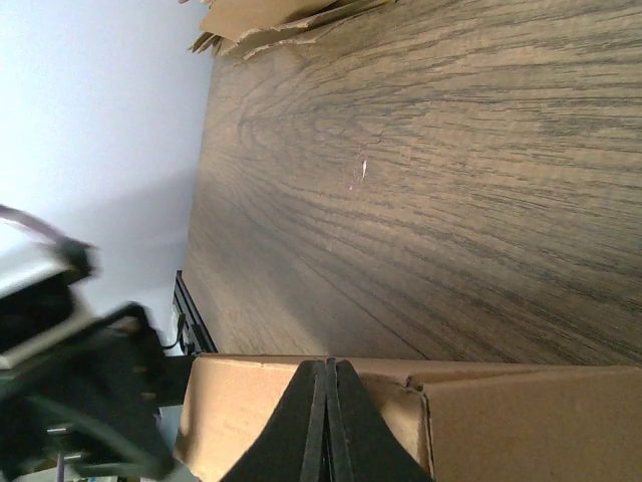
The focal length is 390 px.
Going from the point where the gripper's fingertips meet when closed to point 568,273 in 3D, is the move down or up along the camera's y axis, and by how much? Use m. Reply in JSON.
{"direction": "up", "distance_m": 0.023}

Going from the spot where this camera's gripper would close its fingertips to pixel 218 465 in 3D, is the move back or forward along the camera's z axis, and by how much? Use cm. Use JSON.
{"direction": "forward", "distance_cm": 6.0}

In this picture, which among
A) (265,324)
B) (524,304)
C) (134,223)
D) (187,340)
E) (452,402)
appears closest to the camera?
(452,402)

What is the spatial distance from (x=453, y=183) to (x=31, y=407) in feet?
0.773

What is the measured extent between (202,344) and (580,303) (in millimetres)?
500

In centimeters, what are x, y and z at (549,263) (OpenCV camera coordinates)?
(8.6, 0.8, 14.6)

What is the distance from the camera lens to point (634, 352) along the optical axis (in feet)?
0.396

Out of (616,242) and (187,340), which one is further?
(187,340)

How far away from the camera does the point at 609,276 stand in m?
0.128

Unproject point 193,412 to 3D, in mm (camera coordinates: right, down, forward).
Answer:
(-62, 85, 192)

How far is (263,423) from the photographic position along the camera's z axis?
0.419 ft

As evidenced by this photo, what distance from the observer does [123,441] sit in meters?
0.179

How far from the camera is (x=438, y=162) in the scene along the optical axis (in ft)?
0.649

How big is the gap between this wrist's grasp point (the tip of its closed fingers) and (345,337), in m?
0.165

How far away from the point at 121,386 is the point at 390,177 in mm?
184

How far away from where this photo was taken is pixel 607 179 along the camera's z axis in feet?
0.429

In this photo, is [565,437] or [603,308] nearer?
[565,437]

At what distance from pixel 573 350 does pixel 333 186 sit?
0.186 m

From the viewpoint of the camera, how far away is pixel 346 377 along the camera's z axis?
0.082 m

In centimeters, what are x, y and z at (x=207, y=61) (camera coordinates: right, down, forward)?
(-20.2, -32.3, 70.2)

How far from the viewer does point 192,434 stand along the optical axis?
188 mm

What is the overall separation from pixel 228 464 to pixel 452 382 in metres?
0.108

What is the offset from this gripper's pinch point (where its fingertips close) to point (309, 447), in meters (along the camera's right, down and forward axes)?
(-0.003, -0.003, -0.036)

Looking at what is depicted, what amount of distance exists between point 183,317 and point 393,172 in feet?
1.815

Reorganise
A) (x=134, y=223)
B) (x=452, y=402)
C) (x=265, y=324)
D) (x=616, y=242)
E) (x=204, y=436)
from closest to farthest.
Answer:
(x=452, y=402) < (x=616, y=242) < (x=204, y=436) < (x=265, y=324) < (x=134, y=223)

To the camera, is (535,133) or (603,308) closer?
(603,308)

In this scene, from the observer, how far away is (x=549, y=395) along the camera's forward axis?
8.8cm
